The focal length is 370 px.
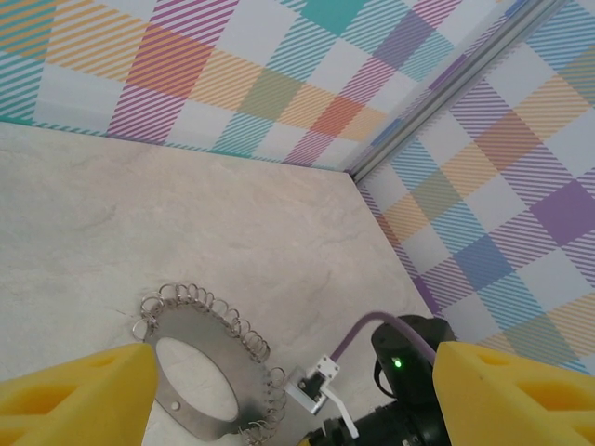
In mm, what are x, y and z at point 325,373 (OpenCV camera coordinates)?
(32, 143, 350)

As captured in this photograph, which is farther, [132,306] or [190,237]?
[190,237]

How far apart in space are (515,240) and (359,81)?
430 millimetres

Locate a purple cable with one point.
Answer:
(374, 317)

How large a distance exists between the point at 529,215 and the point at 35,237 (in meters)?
0.78

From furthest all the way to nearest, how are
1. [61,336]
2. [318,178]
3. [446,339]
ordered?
[318,178] → [61,336] → [446,339]

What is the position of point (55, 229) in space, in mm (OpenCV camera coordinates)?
(-251, 6, 384)

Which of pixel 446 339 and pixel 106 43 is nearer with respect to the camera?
pixel 446 339

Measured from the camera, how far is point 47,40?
38.8 centimetres

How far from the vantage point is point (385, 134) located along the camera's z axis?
2.807 ft

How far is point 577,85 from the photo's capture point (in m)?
0.64

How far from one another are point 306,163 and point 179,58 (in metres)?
0.39

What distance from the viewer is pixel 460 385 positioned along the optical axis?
0.265 ft

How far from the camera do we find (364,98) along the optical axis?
709 millimetres

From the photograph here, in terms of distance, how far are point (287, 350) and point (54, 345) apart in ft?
0.86

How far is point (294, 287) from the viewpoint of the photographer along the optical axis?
550 mm

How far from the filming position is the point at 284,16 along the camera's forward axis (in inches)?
19.11

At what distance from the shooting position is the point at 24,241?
0.36 meters
